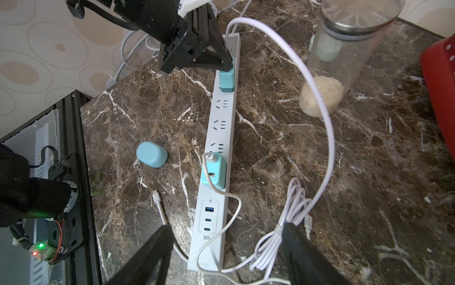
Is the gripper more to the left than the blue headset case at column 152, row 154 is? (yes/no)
No.
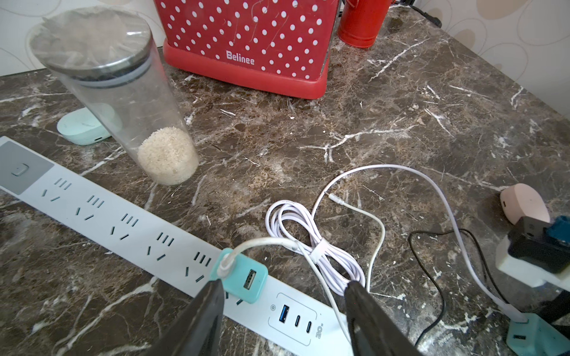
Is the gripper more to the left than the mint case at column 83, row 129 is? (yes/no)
No.
